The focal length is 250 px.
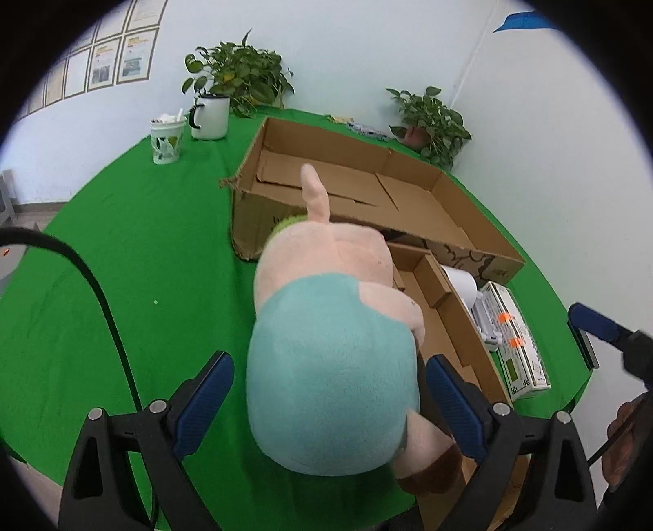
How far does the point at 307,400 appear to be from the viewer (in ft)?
0.271

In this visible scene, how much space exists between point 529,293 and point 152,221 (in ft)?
2.284

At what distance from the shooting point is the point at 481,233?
444 millimetres

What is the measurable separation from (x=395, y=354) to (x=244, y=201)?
0.510ft

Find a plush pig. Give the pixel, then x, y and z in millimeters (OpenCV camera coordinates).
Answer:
(326, 367), at (-1, 31, 85)

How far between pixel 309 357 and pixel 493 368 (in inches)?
6.58

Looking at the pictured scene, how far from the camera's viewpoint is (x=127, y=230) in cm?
20.6

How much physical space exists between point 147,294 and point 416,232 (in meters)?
0.373

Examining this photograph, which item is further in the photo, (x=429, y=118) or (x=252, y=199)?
(x=429, y=118)

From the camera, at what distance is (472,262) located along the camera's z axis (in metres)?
0.262

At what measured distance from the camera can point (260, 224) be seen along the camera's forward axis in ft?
0.638

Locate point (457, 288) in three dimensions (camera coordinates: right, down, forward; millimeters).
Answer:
(130, 7, 231)

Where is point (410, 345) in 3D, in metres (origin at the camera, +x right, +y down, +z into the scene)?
(0.035, 0.027, 0.101)

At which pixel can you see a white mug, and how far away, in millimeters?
[210,116], 394 millimeters

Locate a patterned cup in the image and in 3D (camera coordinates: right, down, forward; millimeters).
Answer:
[165, 141], at (-265, -228, 292)

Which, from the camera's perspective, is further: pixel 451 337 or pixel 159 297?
pixel 451 337

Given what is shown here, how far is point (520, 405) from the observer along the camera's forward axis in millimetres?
210

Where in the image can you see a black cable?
(101, 294)

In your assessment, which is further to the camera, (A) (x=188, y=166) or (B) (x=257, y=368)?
(A) (x=188, y=166)

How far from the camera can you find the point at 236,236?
205 mm

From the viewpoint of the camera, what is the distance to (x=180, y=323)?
0.167 meters
